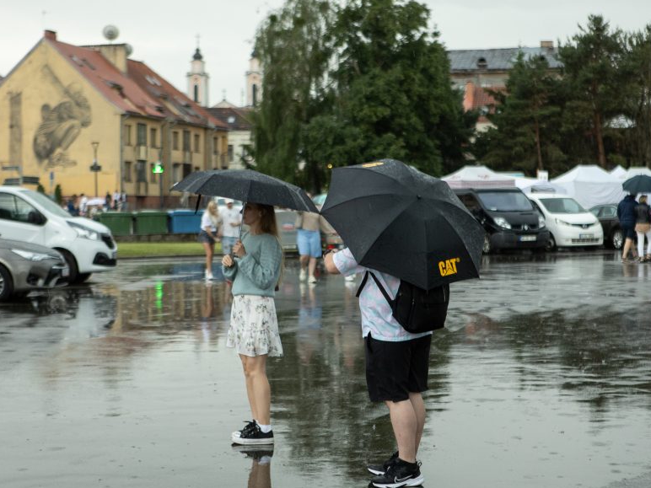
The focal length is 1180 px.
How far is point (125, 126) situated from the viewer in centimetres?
7833

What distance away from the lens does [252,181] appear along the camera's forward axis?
747cm

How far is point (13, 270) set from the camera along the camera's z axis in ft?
61.3

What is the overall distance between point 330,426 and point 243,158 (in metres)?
59.2

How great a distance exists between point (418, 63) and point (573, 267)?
117 feet

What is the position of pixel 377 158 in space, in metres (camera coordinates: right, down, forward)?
(2.65, -4.40, 60.47)

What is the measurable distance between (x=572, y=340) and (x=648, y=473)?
6.36 m

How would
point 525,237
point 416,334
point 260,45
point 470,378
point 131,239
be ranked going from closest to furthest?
point 416,334, point 470,378, point 525,237, point 131,239, point 260,45

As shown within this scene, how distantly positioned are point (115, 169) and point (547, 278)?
5744 cm

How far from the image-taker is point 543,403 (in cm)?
887

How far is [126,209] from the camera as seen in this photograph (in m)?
69.2

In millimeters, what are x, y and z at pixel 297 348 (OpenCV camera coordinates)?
(-296, 1094, 12368)

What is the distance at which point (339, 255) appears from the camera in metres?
6.41

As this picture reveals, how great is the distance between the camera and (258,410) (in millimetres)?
7489

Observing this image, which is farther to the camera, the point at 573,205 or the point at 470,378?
the point at 573,205

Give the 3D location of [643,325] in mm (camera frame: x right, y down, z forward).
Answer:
(3867, 994, 14354)

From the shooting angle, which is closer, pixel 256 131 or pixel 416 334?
pixel 416 334

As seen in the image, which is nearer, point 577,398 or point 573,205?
point 577,398

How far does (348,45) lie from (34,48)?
27162mm

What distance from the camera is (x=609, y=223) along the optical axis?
37.6 meters

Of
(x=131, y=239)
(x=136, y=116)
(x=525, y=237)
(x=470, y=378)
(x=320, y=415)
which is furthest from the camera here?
(x=136, y=116)

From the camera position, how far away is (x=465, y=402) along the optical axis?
29.4 ft

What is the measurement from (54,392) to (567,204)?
29620 millimetres
